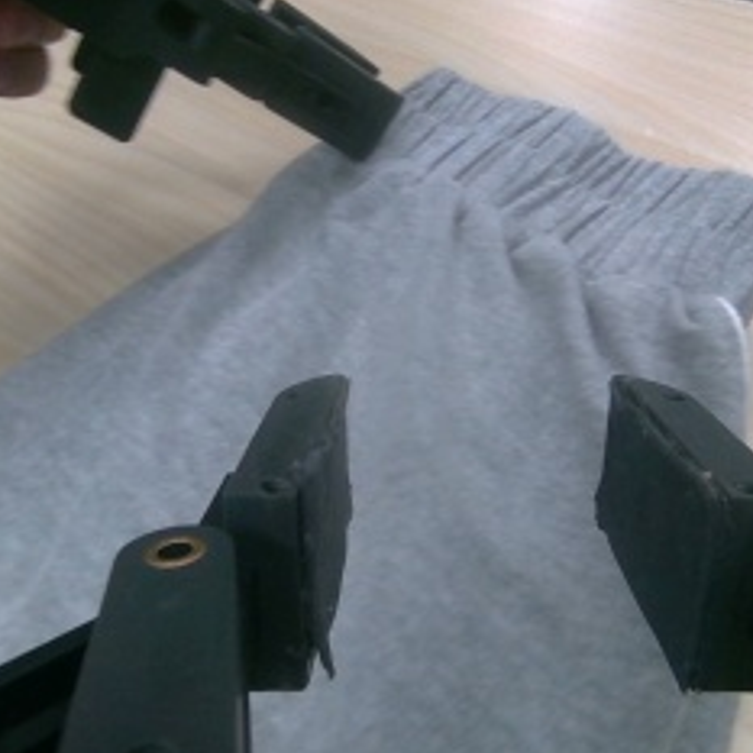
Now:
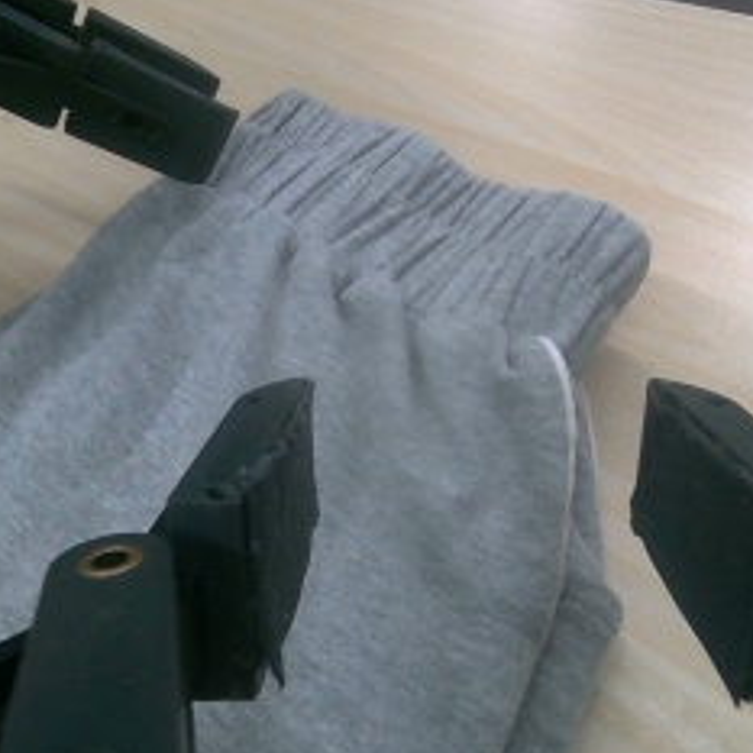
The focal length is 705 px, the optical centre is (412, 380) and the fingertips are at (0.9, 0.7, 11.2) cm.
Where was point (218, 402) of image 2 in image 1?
[399, 345]
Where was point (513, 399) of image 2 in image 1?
[695, 349]
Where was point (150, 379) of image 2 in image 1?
[327, 324]
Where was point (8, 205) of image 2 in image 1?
[143, 166]
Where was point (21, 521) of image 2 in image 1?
[218, 443]
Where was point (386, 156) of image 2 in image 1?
[548, 132]
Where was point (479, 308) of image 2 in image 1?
[649, 271]
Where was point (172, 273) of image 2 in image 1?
[343, 230]
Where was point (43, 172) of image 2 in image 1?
[176, 139]
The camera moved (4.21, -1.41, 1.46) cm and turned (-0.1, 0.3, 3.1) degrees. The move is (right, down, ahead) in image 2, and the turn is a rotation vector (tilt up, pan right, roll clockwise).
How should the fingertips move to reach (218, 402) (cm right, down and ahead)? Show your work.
Match in image 1: (399, 345)
Lens distortion: small
Without the rotation = (399, 345) rotated by (0.1, -0.3, -3.1) degrees = (393, 345)
Shift in x = 393 - 218 = 175 px
Pixels from centre = 393 - 412 = -19 px
Depth = (focal length * move right - pixels from centre * move ahead) / shift = (705 * 4.21 - (-19) * 1.46) / 175 = (2968.05 - (-27.74)) / 175 = 2995.79 / 175 = 17.1 cm
Right of the camera = (x - centre x) * depth / focal length = (218 - 412) * 17.1 / 705 = -4.7 cm
Down from the camera = (y - centre y) * depth / focal length = (402 - 380) * 17.1 / 705 = 0.5 cm
From the fingertips = (right, down, depth) - fingertips = (-4.7, 0.5, 17.1) - (0.9, 0.7, 11.2) = (-5.6, -0.2, 5.9) cm
Would the fingertips close on that exact spot? no
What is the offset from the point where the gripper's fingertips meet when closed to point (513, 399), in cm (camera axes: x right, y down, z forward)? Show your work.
Match in image 1: (695, 349)
Lens distortion: small
Without the rotation = (695, 349) rotated by (0.1, -0.3, -3.1) degrees = (689, 333)
Shift in x = 689 - 513 = 176 px
Pixels from centre = 689 - 412 = 277 px
Depth = (focal length * move right - pixels from centre * move ahead) / shift = (705 * 4.21 - 277 * 1.46) / 176 = (2968.05 - 404.42) / 176 = 2563.63 / 176 = 14.6 cm
Right of the camera = (x - centre x) * depth / focal length = (513 - 412) * 14.6 / 705 = 2.1 cm
Down from the camera = (y - centre y) * depth / focal length = (399 - 380) * 14.6 / 705 = 0.4 cm
From the fingertips = (right, down, depth) - fingertips = (2.1, 0.4, 14.6) - (0.9, 0.7, 11.2) = (1.2, -0.3, 3.4) cm
Would the fingertips close on that exact spot? no
